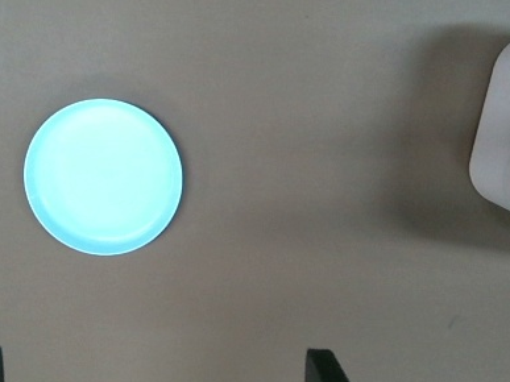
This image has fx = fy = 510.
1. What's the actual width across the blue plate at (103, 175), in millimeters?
Approx. 187 millimeters.
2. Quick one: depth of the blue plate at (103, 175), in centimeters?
Approx. 61.3 centimeters.
